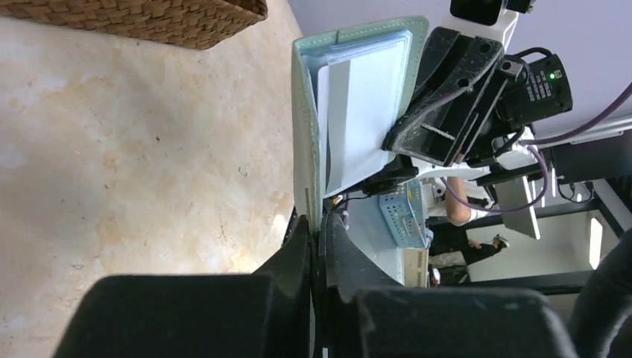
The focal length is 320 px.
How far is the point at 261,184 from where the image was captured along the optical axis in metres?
0.39

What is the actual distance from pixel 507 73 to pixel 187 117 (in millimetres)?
278

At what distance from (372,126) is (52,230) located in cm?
19.6

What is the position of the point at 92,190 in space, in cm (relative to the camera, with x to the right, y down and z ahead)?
(-14.9, 0.7, 20.8)

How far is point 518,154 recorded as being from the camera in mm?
489

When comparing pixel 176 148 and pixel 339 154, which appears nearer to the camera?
pixel 339 154

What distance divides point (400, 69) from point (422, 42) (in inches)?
0.74

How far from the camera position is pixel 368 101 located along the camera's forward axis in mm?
179

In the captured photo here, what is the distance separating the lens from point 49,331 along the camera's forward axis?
17.2 centimetres

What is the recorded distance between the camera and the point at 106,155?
223mm

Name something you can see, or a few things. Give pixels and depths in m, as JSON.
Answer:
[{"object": "holder", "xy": [307, 142], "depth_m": 0.123}]

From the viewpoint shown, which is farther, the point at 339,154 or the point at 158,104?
the point at 158,104

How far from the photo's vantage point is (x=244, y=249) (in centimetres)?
33.7

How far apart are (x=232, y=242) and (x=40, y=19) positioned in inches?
8.74

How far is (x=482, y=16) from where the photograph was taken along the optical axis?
258 mm

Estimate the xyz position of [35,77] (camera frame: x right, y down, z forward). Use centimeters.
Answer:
(-17.3, -6.1, 19.2)

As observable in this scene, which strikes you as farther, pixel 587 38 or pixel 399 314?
pixel 587 38

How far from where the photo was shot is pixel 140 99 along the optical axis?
258mm
